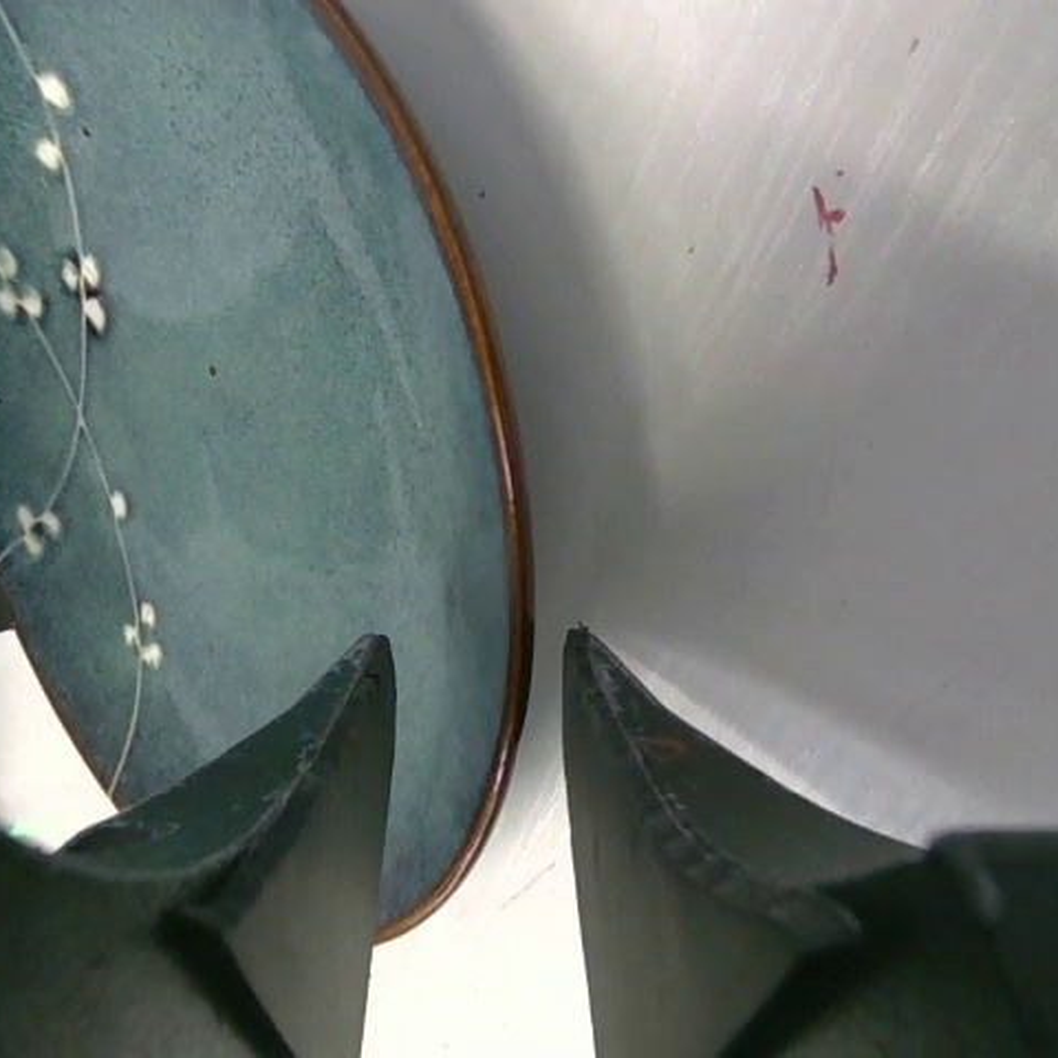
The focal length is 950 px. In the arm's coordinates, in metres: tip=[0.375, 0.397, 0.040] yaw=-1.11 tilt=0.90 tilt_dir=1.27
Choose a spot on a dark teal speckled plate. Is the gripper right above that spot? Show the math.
Dark teal speckled plate: pixel (221, 391)
Where the gripper would land: (503, 630)
Gap right in the picture ≈ -0.082 m
Gap up in the picture ≈ 0.030 m
Picture right, in the arm's axes = (cos(yaw), sin(yaw)) = (cos(-1.11), sin(-1.11)) = (0.445, -0.896)
Picture up, in the arm's axes = (-sin(yaw), cos(yaw)) = (0.896, 0.445)
Move = gap right * picture right + gap up * picture up = -0.082 * (0.445, -0.896) + 0.030 * (0.896, 0.445) = (-0.010, 0.087) m
Target = tip + move = (0.375, 0.397) + (-0.010, 0.087) = (0.365, 0.484) m
Length of the move = sqrt((-0.010)^2 + 0.087^2) = 0.088 m
Lined up (within 0.02 m)? 0.088 >= 0.02, so no
